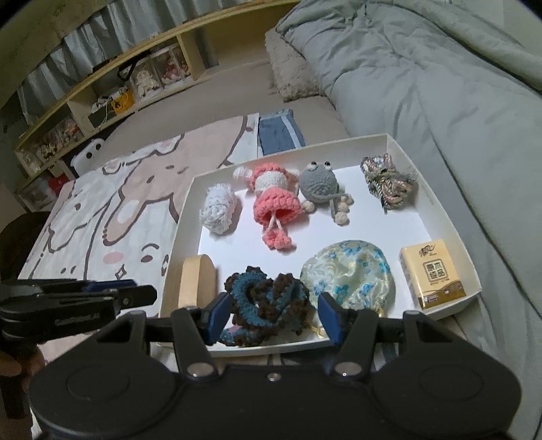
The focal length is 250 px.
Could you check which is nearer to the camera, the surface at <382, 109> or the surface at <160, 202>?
the surface at <382, 109>
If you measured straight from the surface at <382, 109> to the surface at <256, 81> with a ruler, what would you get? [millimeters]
about 632 millimeters
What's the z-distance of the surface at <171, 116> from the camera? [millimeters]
about 774 millimeters
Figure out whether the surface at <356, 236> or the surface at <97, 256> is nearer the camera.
the surface at <356, 236>
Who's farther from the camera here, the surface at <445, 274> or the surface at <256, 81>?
the surface at <256, 81>
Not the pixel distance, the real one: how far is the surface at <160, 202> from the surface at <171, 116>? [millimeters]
about 512 millimeters
